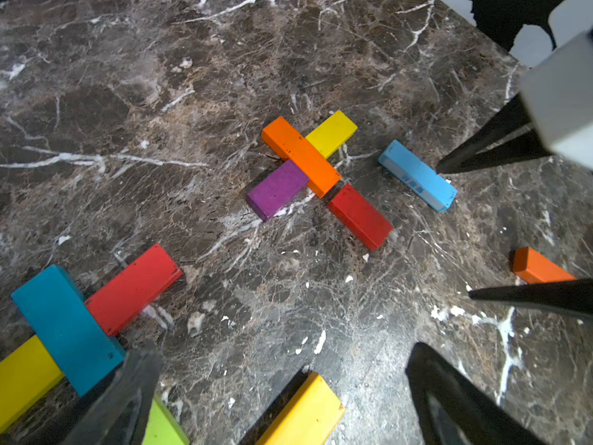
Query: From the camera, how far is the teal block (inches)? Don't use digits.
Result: Seven inches.
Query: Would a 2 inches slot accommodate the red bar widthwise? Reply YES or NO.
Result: YES.
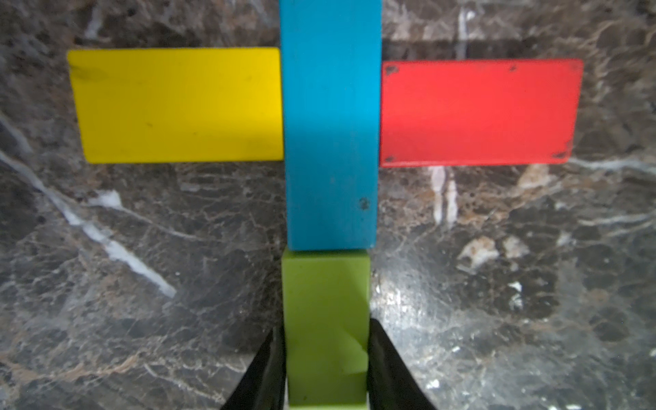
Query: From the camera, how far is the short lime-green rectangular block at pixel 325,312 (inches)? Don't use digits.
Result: Three inches.
